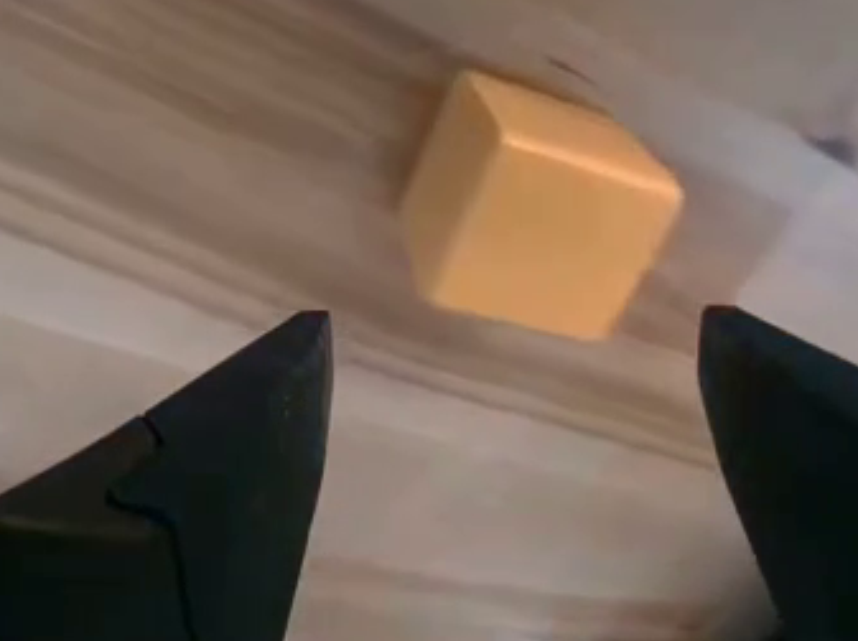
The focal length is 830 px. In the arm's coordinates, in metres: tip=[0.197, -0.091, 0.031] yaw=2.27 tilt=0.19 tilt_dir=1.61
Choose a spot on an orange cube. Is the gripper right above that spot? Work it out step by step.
Orange cube: pixel (538, 204)
Going straight down, the gripper lands at: (501, 282)
Gap right in the picture ~ 0.005 m
Gap up in the picture ~ 0.013 m
Picture right, in the arm's axes = (cos(yaw), sin(yaw)) = (cos(2.27), sin(2.27)) = (-0.644, 0.765)
Picture up, in the arm's axes = (-sin(yaw), cos(yaw)) = (-0.765, -0.644)
Move = gap right * picture right + gap up * picture up = 0.005 * (-0.644, 0.765) + 0.013 * (-0.765, -0.644) = (-0.013, -0.005) m
New position = tip + move = (0.197, -0.091) + (-0.013, -0.005) = (0.184, -0.096) m
Length of the move = sqrt((-0.013)**2 + (-0.005)**2) = 0.014 m
Lined up (within 0.02 m)? 0.014 < 0.02, so yes
